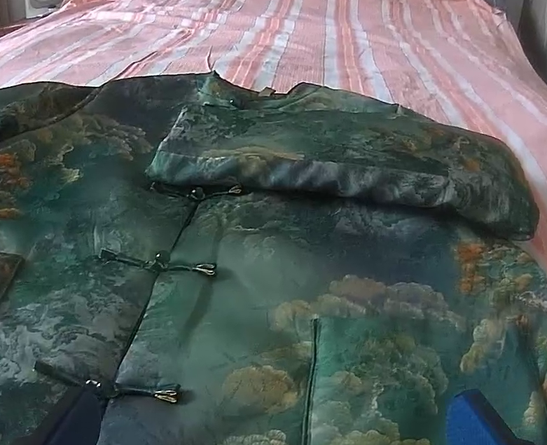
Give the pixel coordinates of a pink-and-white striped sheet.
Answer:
(336, 19)

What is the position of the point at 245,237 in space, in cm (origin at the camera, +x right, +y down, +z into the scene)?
(-2.0, 1.1, 30.3)

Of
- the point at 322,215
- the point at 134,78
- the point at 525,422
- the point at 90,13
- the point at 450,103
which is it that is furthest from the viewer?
the point at 90,13

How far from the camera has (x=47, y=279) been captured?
0.864ft

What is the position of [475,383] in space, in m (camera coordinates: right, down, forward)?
(0.115, 0.088, 0.211)

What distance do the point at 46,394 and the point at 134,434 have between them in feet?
0.19

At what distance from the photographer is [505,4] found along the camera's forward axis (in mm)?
1620

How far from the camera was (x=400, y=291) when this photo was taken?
266 mm

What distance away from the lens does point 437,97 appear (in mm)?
688

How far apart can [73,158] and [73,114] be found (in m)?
0.10

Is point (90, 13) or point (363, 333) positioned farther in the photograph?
point (90, 13)

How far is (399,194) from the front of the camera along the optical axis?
32.8 centimetres

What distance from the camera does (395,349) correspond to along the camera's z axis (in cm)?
22.7

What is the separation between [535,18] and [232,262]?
215.2 centimetres

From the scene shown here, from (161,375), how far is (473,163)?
0.31m

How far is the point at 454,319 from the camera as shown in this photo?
0.809 ft

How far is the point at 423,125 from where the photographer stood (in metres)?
0.43

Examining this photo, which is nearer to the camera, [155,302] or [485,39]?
[155,302]
